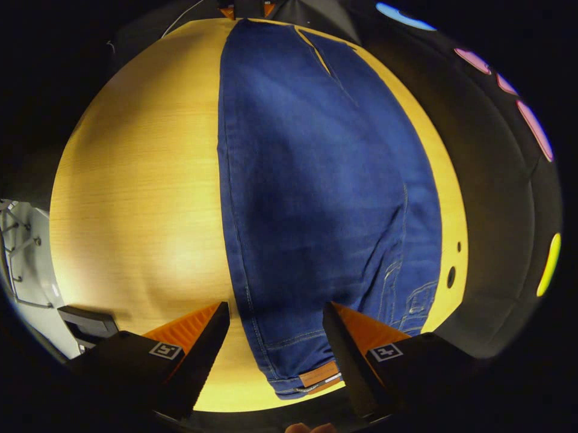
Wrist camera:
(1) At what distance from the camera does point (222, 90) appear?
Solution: 15.6 centimeters
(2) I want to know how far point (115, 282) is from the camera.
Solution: 10.5 centimeters
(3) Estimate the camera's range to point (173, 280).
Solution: 12.4 centimeters
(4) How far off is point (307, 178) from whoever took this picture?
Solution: 16.7 centimeters
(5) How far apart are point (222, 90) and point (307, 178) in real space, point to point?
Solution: 14.5 centimeters
